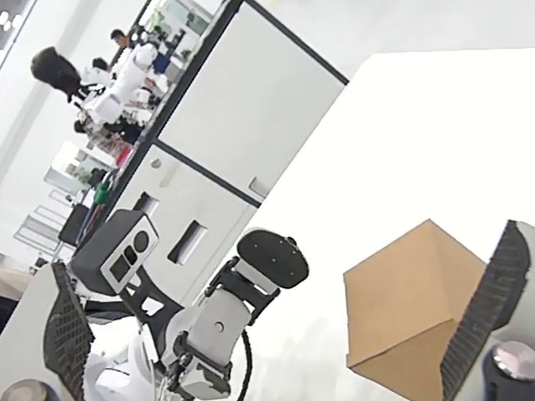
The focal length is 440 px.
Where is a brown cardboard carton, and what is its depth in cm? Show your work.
Location: (410, 296)
Edge pixels: (378, 383), (430, 221)
Apparent span = sqrt((430 - 378)^2 + (383 - 221)^2) = 170 px
Physical span: about 11.1 cm
Depth = focal length * physical span / apparent span = 440 * 11.1 / 170 = 28.7 cm
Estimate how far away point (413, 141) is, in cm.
51.0
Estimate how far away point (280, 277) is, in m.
0.347
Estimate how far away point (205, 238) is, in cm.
106.3
